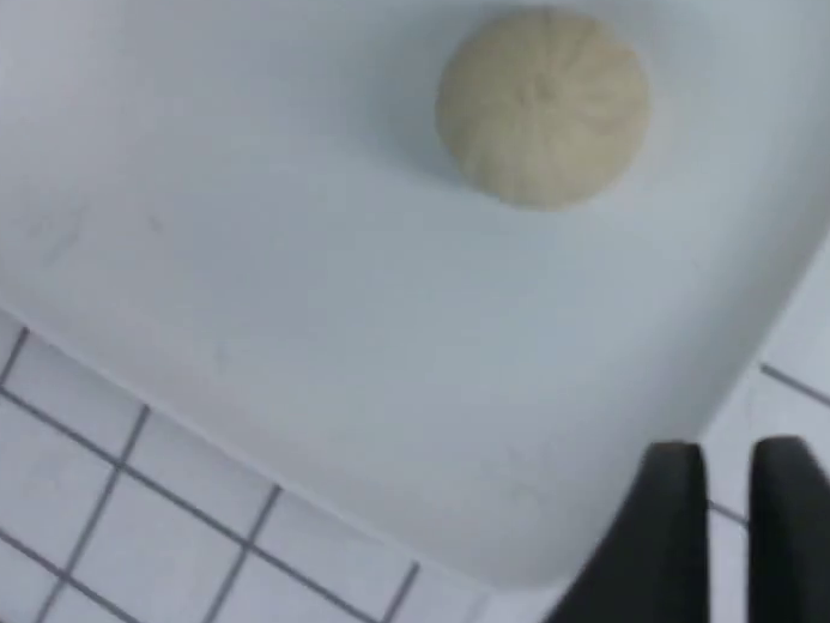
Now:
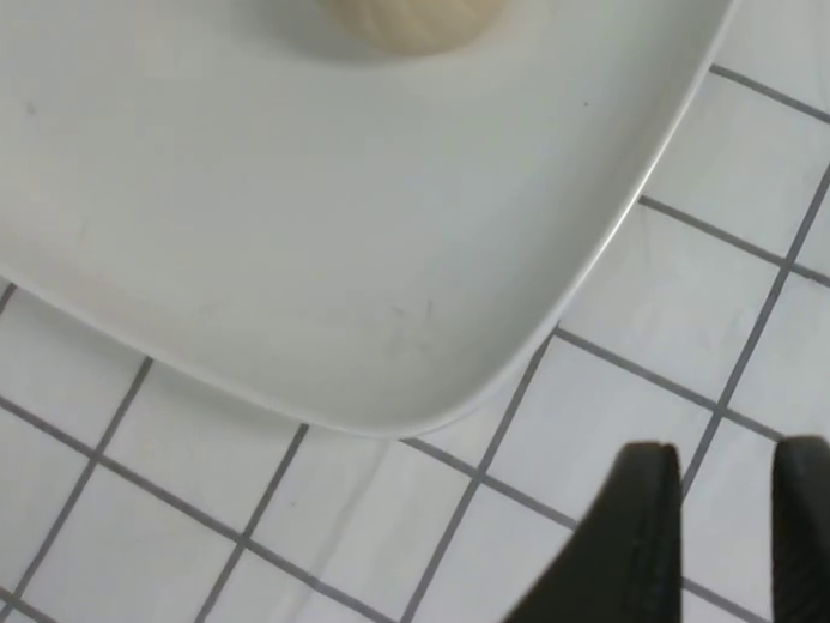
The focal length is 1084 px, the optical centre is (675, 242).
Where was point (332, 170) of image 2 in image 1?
[452, 309]
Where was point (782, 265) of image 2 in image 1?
out of view
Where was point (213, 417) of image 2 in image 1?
[354, 521]
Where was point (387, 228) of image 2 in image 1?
[507, 372]
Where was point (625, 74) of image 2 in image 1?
[741, 238]
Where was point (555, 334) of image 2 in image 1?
hidden
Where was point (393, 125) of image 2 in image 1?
[509, 268]
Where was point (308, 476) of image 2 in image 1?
[442, 582]
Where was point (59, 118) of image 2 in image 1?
[182, 229]
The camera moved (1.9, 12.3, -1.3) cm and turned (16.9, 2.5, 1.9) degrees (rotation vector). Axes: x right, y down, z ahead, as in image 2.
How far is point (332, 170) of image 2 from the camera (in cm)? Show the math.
Same point in image 1: (452, 309)
Lens distortion: small
With the camera's turn undone = (452, 309) rotated by (-16.9, -2.5, -1.9) degrees = (393, 658)
Disparity in y = 658 - 170 = 488 px
Pixels from centre = 658 - 242 = 416 px
Depth = (focal length × move down - pixels from centre × move ahead) / disparity = (1084 × 12.3 - 416 × (-1.3)) / 488 = (13333.2 - (-540.8)) / 488 = 13874 / 488 = 28.4 cm
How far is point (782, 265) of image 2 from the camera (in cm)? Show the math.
Same point in image 1: out of view, so can't triangulate
Estimated depth ≈ 27.2 cm
